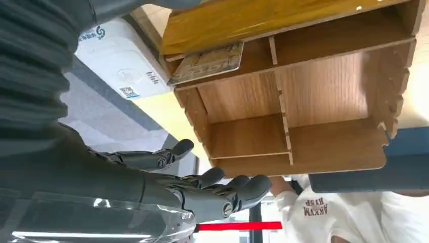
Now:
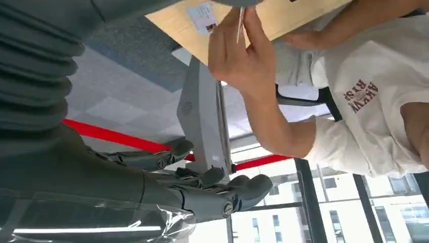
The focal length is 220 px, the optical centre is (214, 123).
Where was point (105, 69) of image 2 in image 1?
[89, 98]
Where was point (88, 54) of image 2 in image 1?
[76, 82]
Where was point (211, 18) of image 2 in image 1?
hidden
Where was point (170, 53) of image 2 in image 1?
hidden
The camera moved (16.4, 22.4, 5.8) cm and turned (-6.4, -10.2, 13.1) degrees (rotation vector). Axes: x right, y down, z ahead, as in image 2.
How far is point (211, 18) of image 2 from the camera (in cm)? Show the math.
Match in image 1: hidden, so can't triangulate
Depth by eye ≈ 50.6 cm
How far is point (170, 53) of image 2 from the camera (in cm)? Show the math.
Match in image 1: hidden, so can't triangulate
Depth by eye ≈ 155.6 cm
